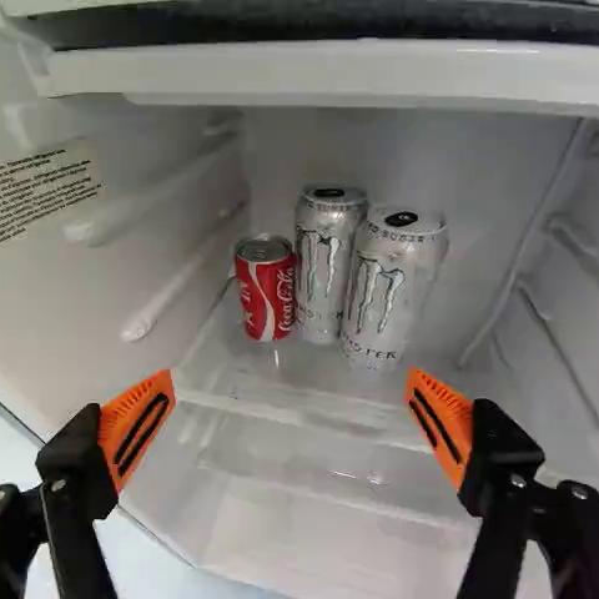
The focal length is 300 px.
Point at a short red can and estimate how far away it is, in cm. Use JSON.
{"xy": [265, 290], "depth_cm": 27.7}
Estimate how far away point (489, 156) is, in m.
0.324
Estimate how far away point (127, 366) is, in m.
0.235
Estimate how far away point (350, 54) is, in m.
0.106
